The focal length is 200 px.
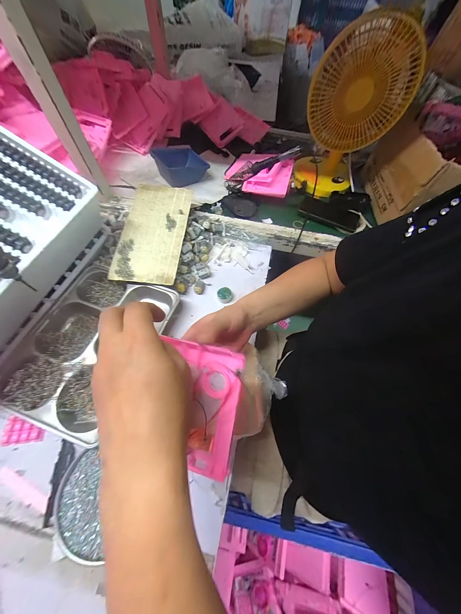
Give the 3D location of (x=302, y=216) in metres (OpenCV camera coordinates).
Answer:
(0.205, -0.259, 0.578)

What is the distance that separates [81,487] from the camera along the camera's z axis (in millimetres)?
283

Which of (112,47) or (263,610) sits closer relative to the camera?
(263,610)

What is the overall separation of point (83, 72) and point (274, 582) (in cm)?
156.8

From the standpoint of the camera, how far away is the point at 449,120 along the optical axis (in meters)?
0.528

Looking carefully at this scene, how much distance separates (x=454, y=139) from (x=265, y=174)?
19.91 inches

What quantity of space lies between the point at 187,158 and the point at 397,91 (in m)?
0.511

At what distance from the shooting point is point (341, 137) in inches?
20.36

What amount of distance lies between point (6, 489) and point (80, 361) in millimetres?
192

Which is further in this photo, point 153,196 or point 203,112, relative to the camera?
point 203,112

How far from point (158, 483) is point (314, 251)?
0.571 m

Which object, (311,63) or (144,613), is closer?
(144,613)

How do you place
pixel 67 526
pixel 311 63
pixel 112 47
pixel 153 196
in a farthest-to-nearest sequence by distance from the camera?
pixel 311 63, pixel 112 47, pixel 153 196, pixel 67 526

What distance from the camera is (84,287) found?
424 mm

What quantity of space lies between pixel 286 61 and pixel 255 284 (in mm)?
1559

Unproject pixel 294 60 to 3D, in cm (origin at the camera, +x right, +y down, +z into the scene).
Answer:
(37.9, -147.1, 120.0)

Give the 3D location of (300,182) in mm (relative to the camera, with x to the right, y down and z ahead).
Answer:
(213, -381, 615)

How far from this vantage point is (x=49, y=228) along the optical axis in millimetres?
332

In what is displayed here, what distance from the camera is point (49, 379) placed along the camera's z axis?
32.8 centimetres

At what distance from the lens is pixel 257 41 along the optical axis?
1.207 m

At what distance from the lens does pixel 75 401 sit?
1.071 ft

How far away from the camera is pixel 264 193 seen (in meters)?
0.606

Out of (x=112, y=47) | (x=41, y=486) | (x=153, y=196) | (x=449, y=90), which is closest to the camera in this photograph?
(x=41, y=486)
